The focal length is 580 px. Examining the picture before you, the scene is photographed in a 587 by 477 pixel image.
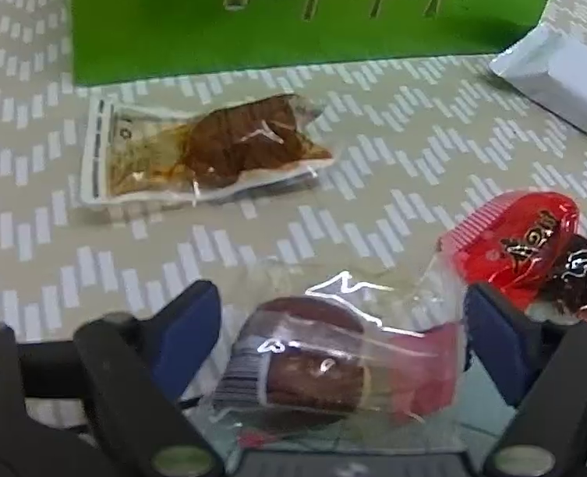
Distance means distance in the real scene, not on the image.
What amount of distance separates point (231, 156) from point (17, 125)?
0.098m

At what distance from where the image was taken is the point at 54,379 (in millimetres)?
89

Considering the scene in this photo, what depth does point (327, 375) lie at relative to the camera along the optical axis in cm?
13.5

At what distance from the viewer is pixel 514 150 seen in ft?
0.891

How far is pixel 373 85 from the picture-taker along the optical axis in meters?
0.288

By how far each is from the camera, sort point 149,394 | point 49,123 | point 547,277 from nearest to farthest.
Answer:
point 149,394 → point 547,277 → point 49,123

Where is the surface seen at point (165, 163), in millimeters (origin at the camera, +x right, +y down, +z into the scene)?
(-47, -27, 210)

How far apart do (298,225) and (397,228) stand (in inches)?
1.52

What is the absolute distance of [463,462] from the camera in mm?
63

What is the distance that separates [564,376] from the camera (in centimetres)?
7.7

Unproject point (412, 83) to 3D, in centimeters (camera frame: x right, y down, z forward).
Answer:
(6.3, -8.2, 29.6)

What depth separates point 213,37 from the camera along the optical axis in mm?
255

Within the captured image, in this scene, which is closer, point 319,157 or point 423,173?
point 319,157

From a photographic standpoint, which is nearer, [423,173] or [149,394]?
[149,394]

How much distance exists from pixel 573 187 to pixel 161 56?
0.206m

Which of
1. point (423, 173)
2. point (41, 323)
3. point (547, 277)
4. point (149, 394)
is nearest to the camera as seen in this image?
point (149, 394)

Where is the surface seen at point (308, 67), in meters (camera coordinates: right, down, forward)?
(0.007, -0.088, 0.290)

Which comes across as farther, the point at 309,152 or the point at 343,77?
the point at 343,77

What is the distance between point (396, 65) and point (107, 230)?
0.617ft

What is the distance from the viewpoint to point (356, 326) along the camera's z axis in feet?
0.479

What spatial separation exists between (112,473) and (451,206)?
0.656 ft

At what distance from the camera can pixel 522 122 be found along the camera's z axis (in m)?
0.288

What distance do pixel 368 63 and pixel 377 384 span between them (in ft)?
0.687
